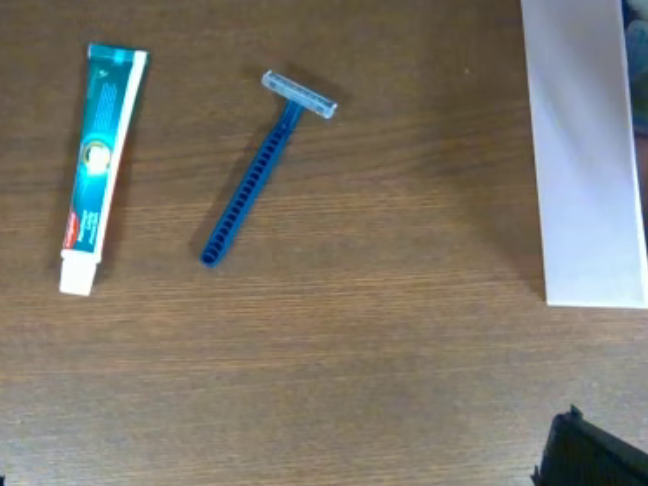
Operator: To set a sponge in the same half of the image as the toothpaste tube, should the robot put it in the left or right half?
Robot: Left.
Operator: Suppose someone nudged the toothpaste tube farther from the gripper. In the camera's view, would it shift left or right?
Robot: Left.
